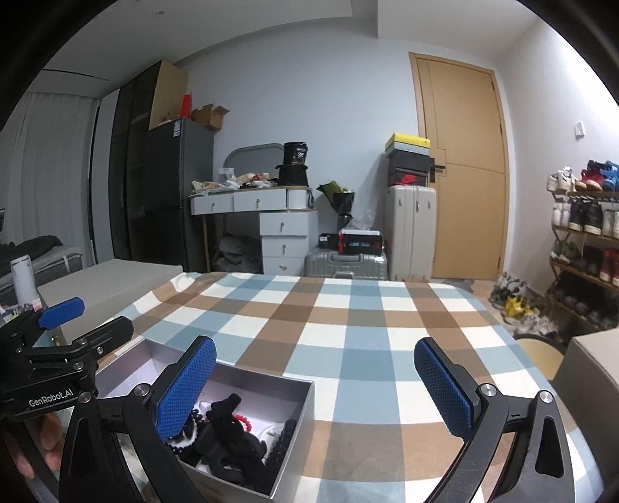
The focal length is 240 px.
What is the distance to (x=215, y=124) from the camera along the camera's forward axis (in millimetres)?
1773

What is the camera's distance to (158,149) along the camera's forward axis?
4.983 feet

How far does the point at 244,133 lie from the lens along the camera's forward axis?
183.8 cm

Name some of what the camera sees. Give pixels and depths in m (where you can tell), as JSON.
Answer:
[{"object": "black clip", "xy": [227, 411]}, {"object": "checked tablecloth", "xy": [348, 317], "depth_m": 0.388}]

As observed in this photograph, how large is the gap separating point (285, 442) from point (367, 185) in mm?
1887

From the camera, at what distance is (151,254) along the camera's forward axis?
71.81 inches

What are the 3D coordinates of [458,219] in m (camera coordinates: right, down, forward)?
(1.195, -0.414, 1.728)

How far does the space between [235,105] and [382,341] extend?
236.2 cm

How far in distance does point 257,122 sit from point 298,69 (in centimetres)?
65.3

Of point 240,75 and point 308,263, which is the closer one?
point 308,263

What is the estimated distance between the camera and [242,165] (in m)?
1.88

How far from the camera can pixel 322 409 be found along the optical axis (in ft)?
0.65

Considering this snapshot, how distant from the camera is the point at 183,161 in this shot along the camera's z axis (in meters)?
1.54

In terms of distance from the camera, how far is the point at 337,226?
1829mm

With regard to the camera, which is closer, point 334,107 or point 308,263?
point 308,263

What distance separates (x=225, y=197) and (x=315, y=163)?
78.0cm

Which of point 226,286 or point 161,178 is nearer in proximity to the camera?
point 226,286

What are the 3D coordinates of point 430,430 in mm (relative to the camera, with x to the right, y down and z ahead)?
(102, 145, 160)
